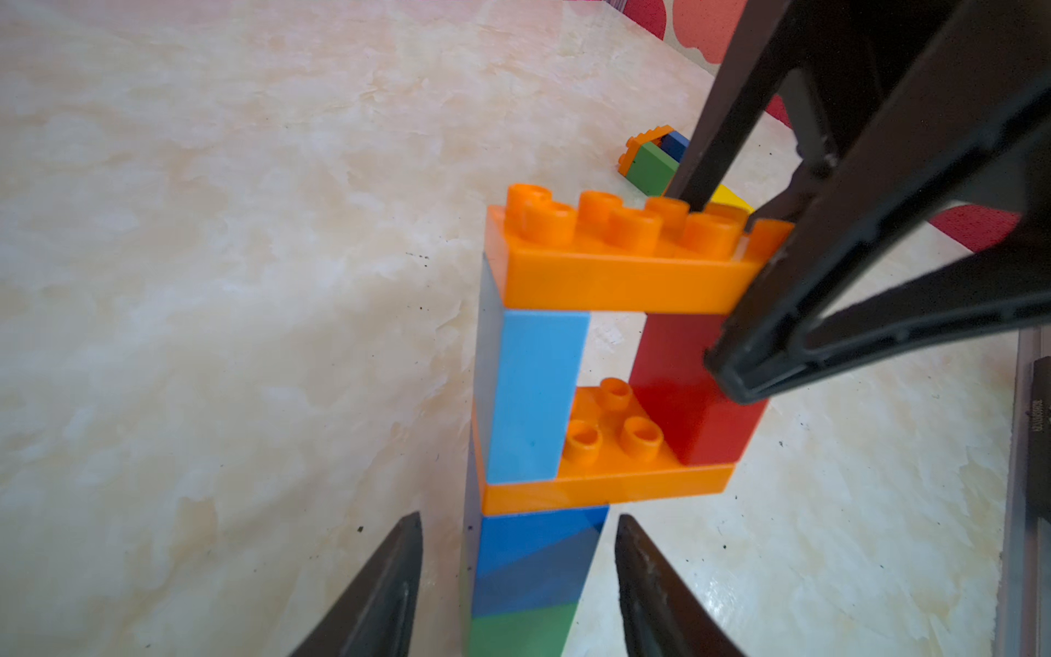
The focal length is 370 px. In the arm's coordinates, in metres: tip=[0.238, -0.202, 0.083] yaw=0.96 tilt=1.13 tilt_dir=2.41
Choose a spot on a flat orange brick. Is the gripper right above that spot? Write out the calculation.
Flat orange brick: at (602, 485)
Going straight down, the gripper lands at: (518, 529)
Offset right in the image ≈ 0.010 m
Offset up in the image ≈ 0.003 m
Image right, in the arm's axes = (cos(yaw), sin(yaw)) = (cos(0.96), sin(0.96)) = (0.574, 0.819)
Image up, in the arm's axes = (-sin(yaw), cos(yaw)) = (-0.819, 0.574)
Move = offset right × image right + offset up × image up = 0.010 × (0.574, 0.819) + 0.003 × (-0.819, 0.574) = (0.003, 0.010) m
New position = tip + move = (0.238, -0.202) + (0.003, 0.010) = (0.241, -0.192) m
Length of the move = √(0.003² + 0.010²) = 0.010 m
Lined up (within 0.02 m)? 0.010 < 0.02, so yes
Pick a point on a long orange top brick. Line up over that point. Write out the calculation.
Long orange top brick: at (621, 278)
Going straight down, the gripper lands at: (518, 529)
Offset right in the image ≈ 0.002 m
Offset up in the image ≈ 0.023 m
Image right, in the arm's axes = (cos(yaw), sin(yaw)) = (cos(0.96), sin(0.96)) = (0.574, 0.819)
Image up, in the arm's axes = (-sin(yaw), cos(yaw)) = (-0.819, 0.574)
Move = offset right × image right + offset up × image up = 0.002 × (0.574, 0.819) + 0.023 × (-0.819, 0.574) = (-0.018, 0.015) m
New position = tip + move = (0.238, -0.202) + (-0.018, 0.015) = (0.220, -0.187) m
Length of the move = √((-0.018)² + 0.015²) = 0.023 m
Lined up before moving (within 0.02 m)? 0.023 ≥ 0.02, so no
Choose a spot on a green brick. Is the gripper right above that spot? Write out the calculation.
Green brick: at (652, 168)
Going straight down, the gripper lands at: (518, 529)
Offset right in the image ≈ 0.137 m
Offset up in the image ≈ 0.284 m
Image right, in the arm's axes = (cos(yaw), sin(yaw)) = (cos(0.96), sin(0.96)) = (0.574, 0.819)
Image up, in the arm's axes = (-sin(yaw), cos(yaw)) = (-0.819, 0.574)
Move = offset right × image right + offset up × image up = 0.137 × (0.574, 0.819) + 0.284 × (-0.819, 0.574) = (-0.154, 0.275) m
New position = tip + move = (0.238, -0.202) + (-0.154, 0.275) = (0.084, 0.073) m
Length of the move = √((-0.154)² + 0.275²) = 0.315 m
Lined up (within 0.02 m)? 0.315 ≥ 0.02, so no
